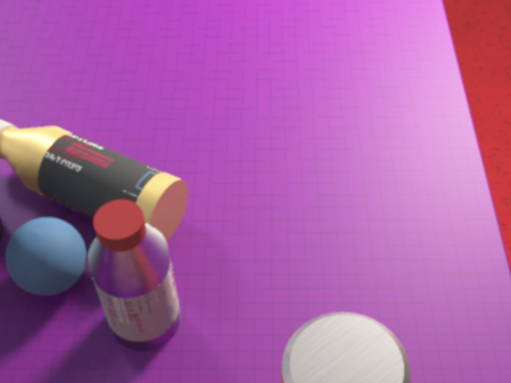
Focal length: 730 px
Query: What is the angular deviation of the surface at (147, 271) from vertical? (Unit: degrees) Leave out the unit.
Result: 28
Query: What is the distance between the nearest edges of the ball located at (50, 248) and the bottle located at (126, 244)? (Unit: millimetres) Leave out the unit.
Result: 27
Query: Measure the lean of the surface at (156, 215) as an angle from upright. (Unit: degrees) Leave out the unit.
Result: 1
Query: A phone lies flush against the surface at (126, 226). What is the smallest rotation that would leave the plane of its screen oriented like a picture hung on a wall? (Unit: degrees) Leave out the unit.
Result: 90
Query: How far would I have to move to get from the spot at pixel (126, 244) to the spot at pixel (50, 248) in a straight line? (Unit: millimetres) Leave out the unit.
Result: 99
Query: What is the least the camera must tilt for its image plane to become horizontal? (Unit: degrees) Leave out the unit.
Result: 40
